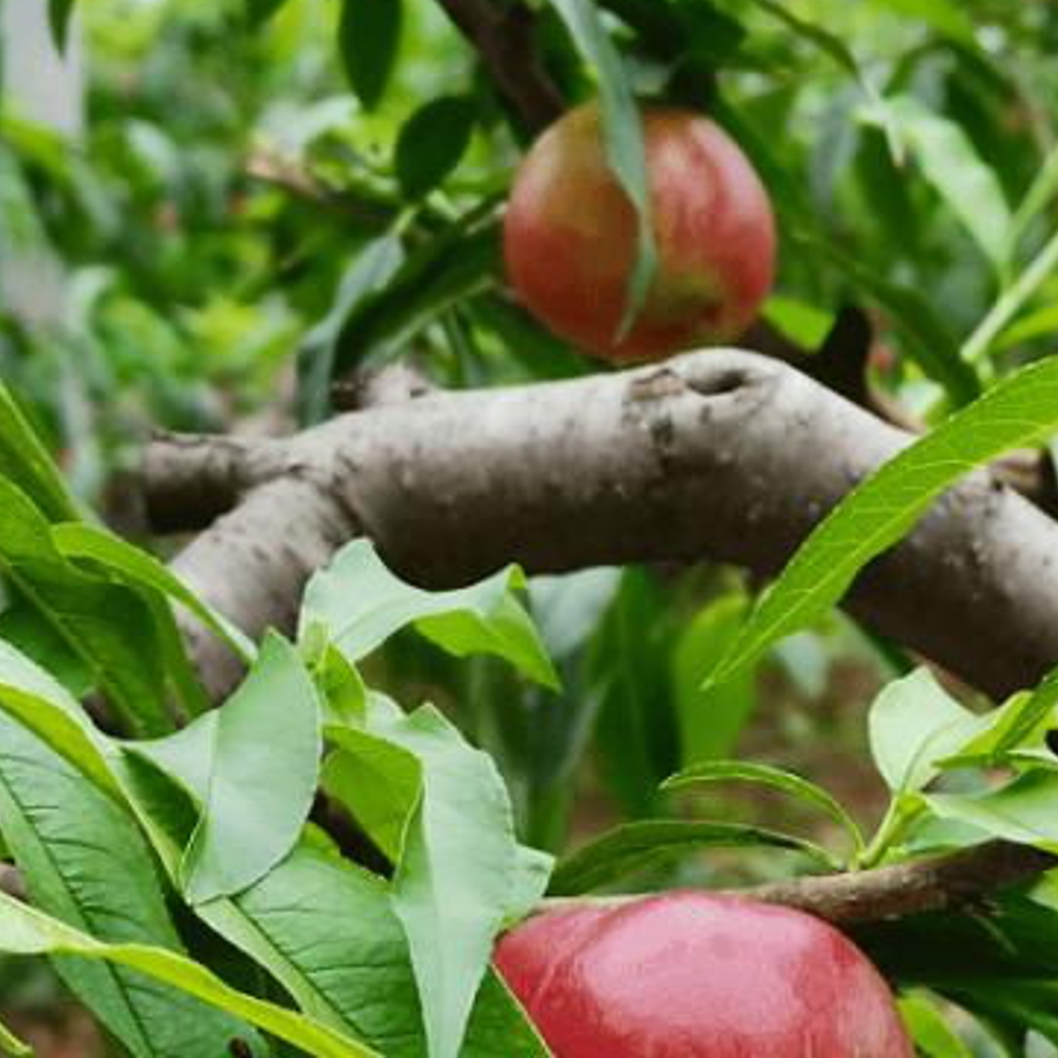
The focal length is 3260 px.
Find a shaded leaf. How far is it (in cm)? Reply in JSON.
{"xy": [663, 848], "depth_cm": 59.4}
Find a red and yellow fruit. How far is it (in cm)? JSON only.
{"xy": [602, 235], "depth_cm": 84.4}
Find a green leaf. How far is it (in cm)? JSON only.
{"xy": [1000, 432], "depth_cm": 49.6}
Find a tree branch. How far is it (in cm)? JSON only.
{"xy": [731, 511], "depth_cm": 76.5}
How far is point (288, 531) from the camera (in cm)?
76.9
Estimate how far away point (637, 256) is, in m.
0.841
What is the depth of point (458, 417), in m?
0.790
